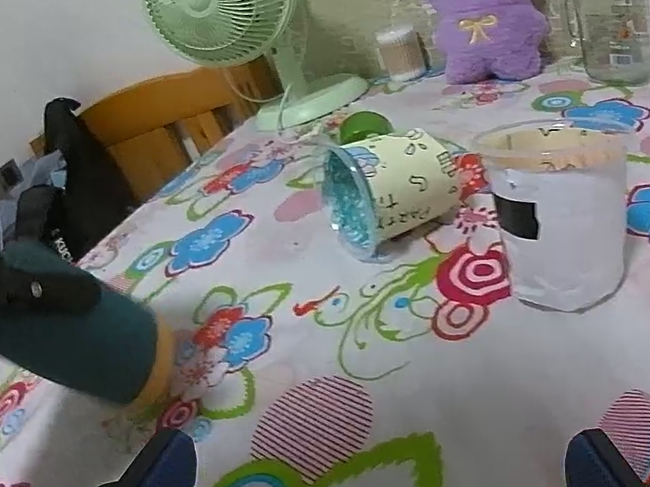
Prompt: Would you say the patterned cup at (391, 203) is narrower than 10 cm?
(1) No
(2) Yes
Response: (2)

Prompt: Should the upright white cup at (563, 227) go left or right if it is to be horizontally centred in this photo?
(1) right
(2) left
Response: (2)

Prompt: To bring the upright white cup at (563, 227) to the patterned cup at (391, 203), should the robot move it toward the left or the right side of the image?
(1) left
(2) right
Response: (1)

